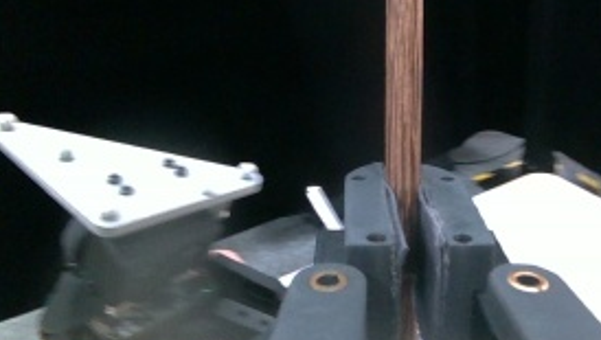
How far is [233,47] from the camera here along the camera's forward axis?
121.3 cm

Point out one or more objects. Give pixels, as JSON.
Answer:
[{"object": "chopstick", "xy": [402, 77]}]

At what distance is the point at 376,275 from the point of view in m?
0.075

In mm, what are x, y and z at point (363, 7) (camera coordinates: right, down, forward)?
(175, -449, 1309)

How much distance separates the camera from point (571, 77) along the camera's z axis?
54.32 inches

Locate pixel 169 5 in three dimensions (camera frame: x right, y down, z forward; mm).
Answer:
(-290, -371, 1117)

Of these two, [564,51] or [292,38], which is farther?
[564,51]

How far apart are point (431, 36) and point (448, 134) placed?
15.63 inches

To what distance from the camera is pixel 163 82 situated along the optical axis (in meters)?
1.183

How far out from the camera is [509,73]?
5.143ft

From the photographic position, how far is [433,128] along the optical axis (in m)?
1.688

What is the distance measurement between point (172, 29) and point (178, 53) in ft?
0.186

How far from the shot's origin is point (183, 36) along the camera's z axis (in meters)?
1.157

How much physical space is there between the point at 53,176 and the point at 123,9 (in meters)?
1.019

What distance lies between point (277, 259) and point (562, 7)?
3.652ft

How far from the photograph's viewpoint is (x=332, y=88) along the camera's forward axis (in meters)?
1.375

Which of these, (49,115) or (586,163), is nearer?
(49,115)

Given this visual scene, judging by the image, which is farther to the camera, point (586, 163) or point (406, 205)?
point (586, 163)
